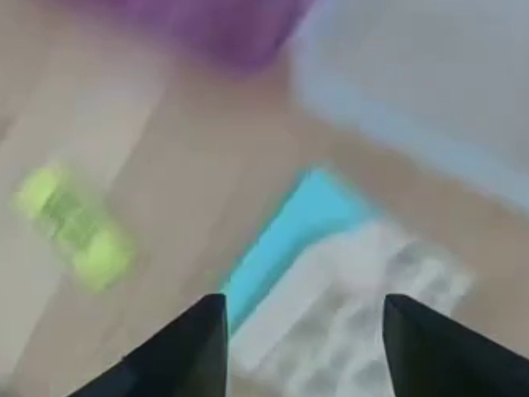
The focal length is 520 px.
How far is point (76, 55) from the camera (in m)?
0.208
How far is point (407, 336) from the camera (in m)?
0.092
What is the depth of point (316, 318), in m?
0.191
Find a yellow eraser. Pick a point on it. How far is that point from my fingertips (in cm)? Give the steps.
Where the fingertips would meet: at (309, 320), depth ~ 11.0 cm
Yellow eraser: at (68, 215), depth ~ 20.0 cm
Forward = object depth - fingertip depth = 20.0 - 11.0 = 9.0 cm
Right of the fingertips ~ -8.4 cm
Down from the fingertips ~ -2.4 cm
Distance = sqrt(forward**2 + right**2 + down**2) = sqrt(9.0**2 + (-8.4)**2 + (-2.4)**2) = 12.5 cm
